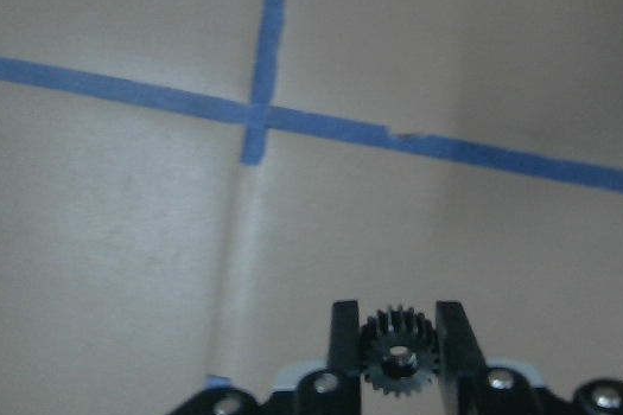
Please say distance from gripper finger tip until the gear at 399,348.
2.4 centimeters
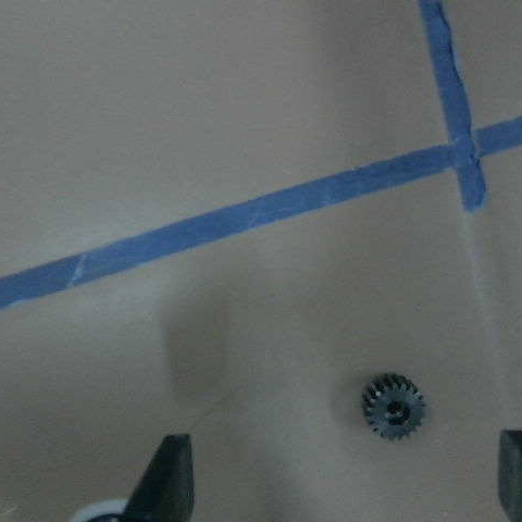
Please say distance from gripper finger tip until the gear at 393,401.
3.1 centimeters
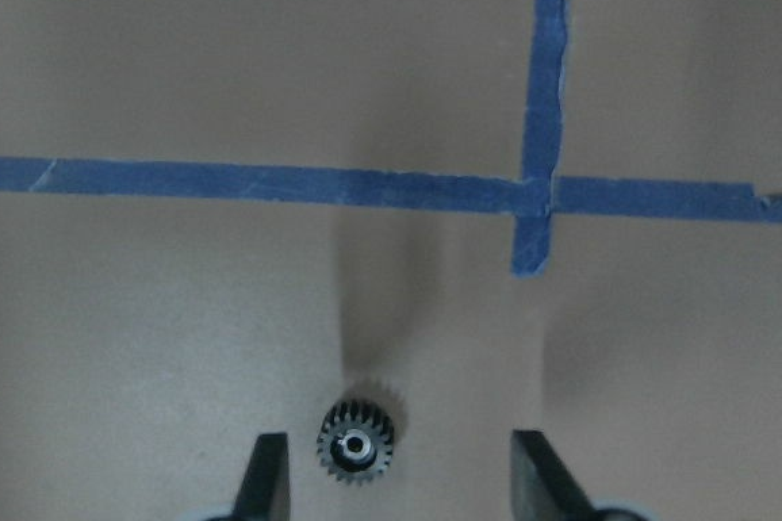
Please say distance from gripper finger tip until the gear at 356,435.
2.3 centimeters
